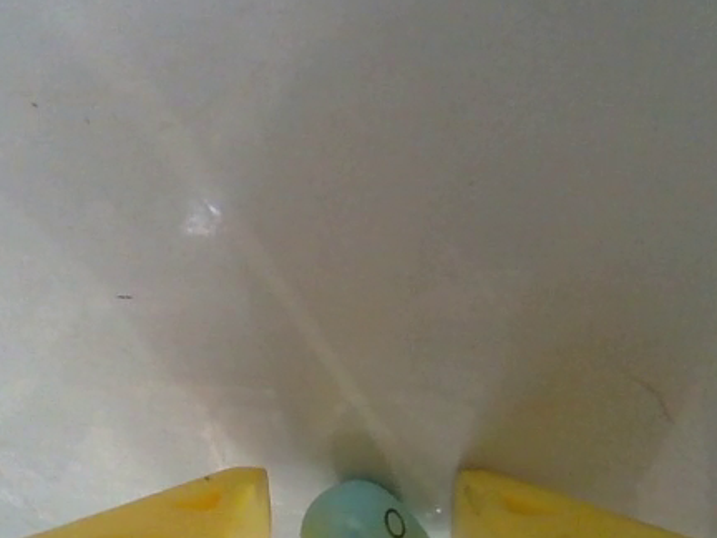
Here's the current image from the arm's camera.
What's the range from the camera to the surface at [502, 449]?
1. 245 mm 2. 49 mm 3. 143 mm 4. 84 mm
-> 4
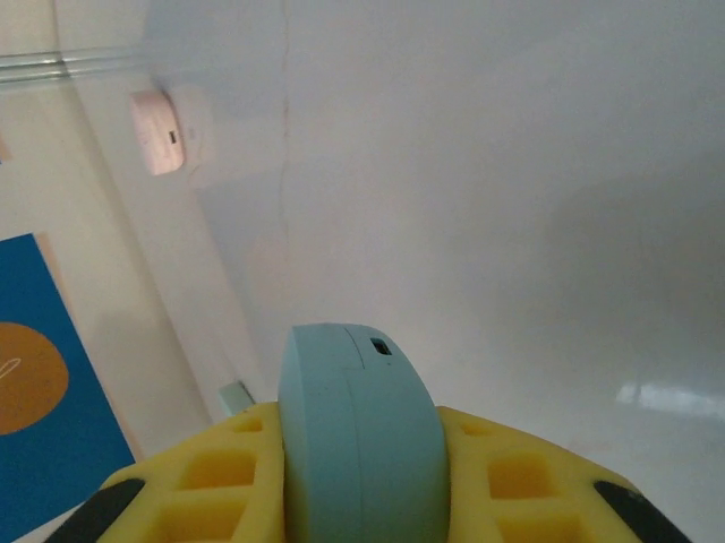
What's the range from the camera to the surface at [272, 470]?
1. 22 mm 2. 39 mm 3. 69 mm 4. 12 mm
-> 3
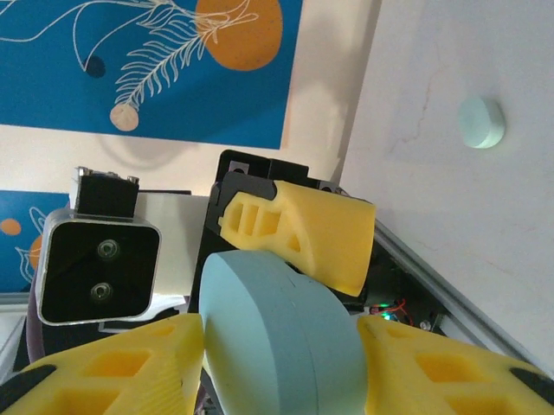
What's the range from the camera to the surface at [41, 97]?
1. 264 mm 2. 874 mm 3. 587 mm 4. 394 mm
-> 3
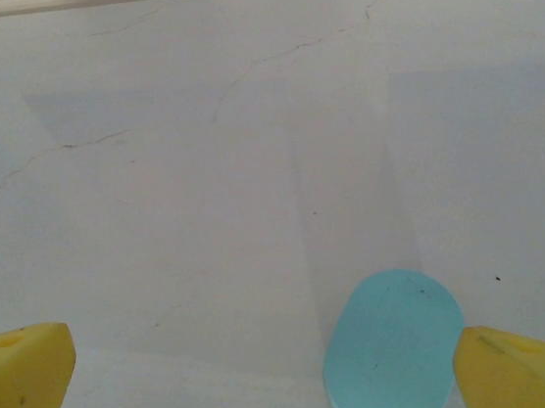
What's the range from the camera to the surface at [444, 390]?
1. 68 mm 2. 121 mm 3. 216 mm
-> 2
